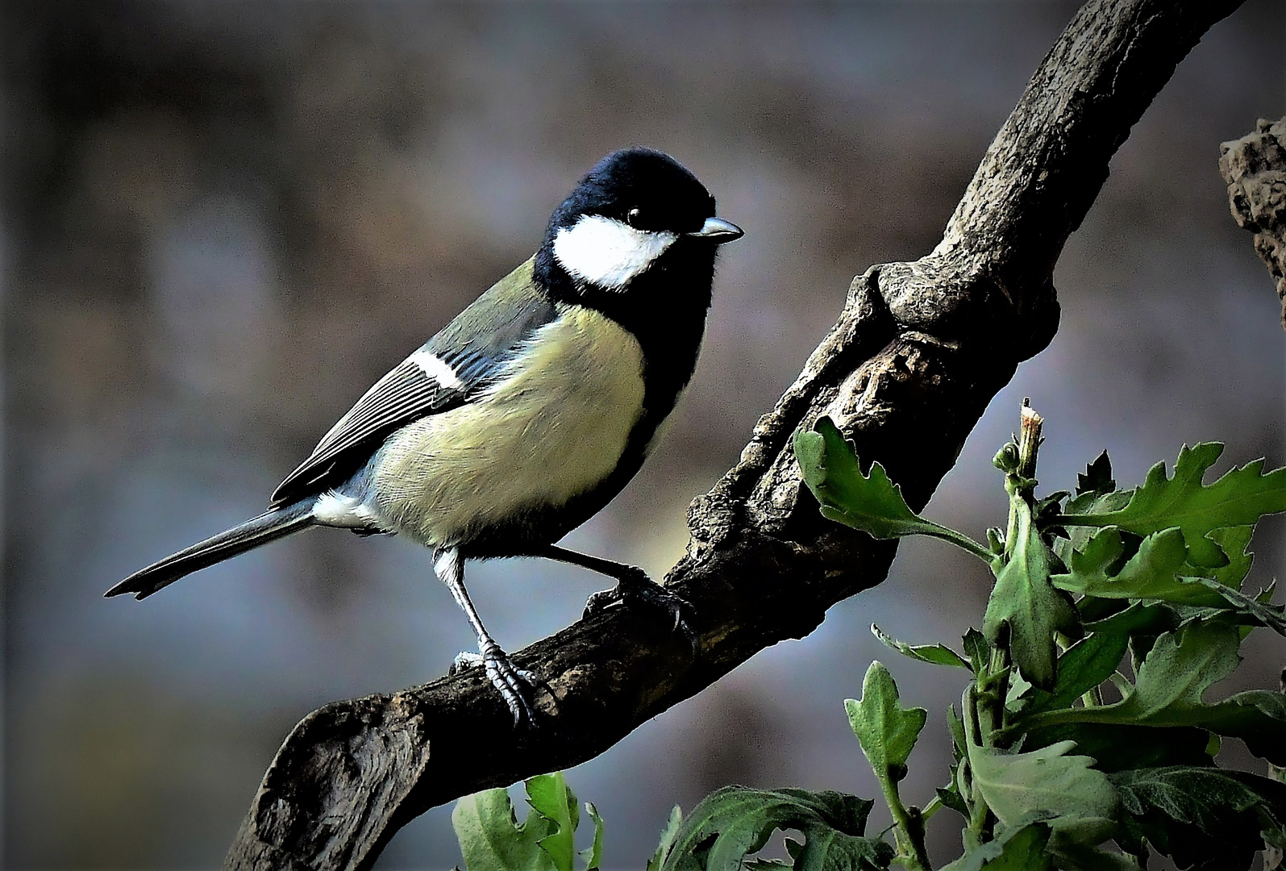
Input: For this image, determine the depth of the great tit bird. (Unit: meters) A rough figure will do. Leave out the unit.
Output: 0.22
